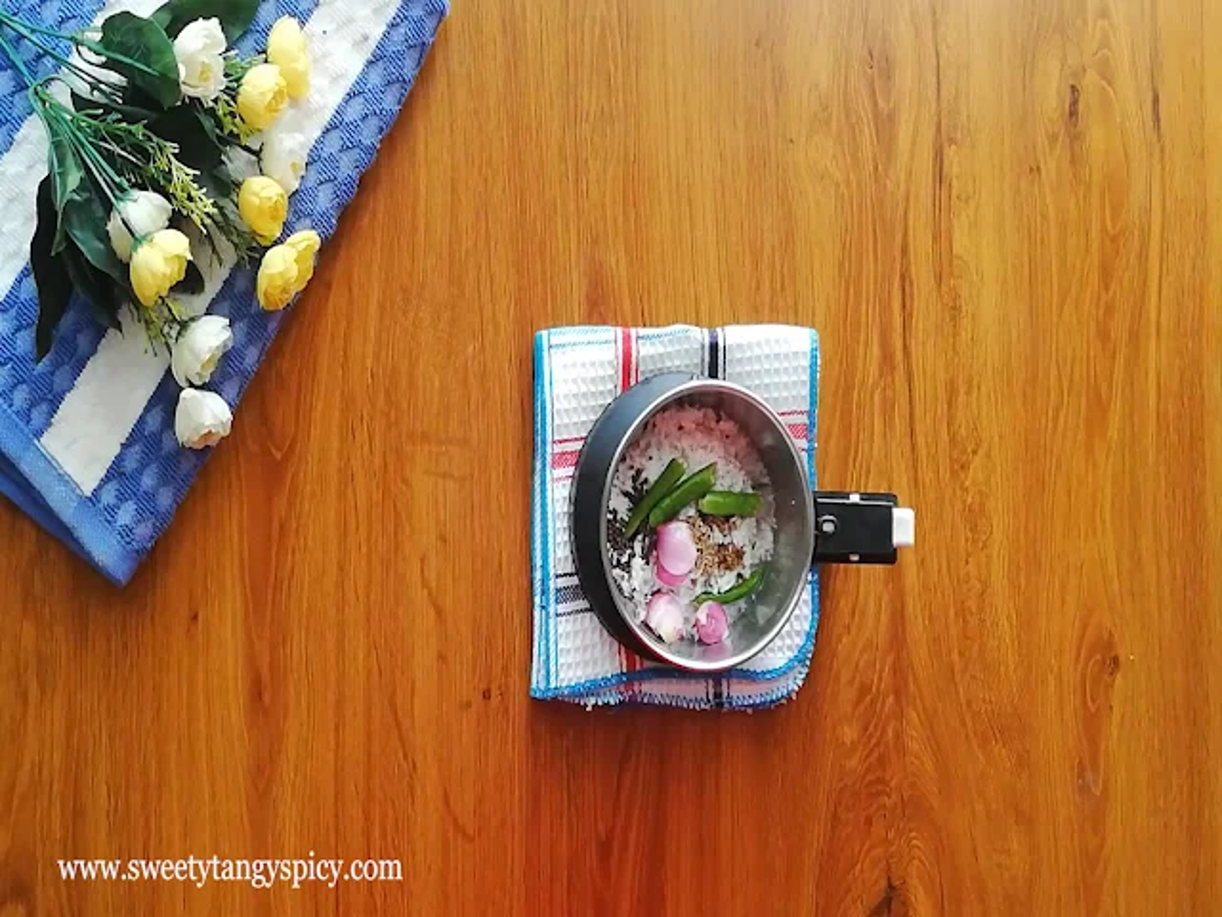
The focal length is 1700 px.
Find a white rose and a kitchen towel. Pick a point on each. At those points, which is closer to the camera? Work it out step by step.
White rose: at (201, 60), depth ≈ 69.4 cm
Kitchen towel: at (558, 447), depth ≈ 76.9 cm
Depths: 69.4 < 76.9
Closer to the camera: white rose
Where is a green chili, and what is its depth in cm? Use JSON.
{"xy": [655, 495], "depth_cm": 75.5}
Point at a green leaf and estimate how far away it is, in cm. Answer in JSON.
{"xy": [48, 272], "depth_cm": 70.9}
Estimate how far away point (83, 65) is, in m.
0.73
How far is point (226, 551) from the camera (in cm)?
76.7
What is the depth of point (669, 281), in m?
0.79
